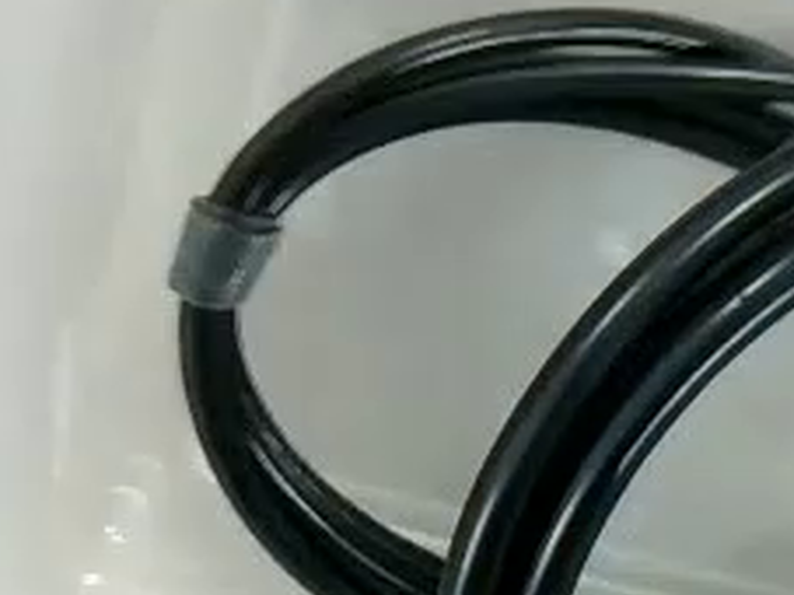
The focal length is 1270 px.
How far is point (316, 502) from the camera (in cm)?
20.0
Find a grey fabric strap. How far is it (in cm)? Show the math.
Pixel: (229, 243)
Edges: (206, 305), (236, 212)
Apparent span = sqrt((236 - 206)**2 + (305 - 212)**2) = 98 px
Actual span ~ 1.5 cm
Depth = focal length * actual span / apparent span = 1270 * 1.5 / 98 = 19.4 cm
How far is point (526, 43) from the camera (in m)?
0.186
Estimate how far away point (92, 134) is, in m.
0.205
